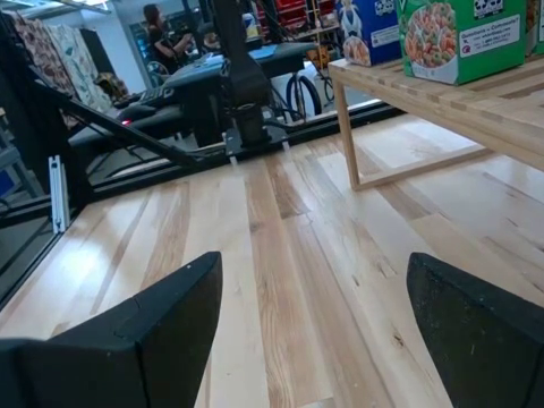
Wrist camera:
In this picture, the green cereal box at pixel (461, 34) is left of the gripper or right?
right
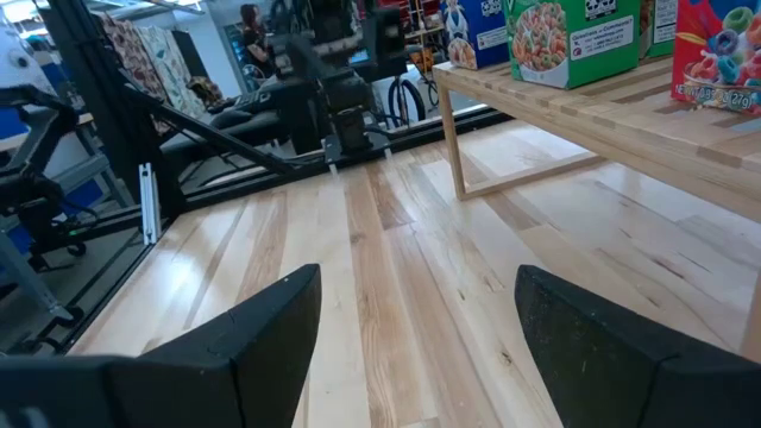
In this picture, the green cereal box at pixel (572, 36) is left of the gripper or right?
right
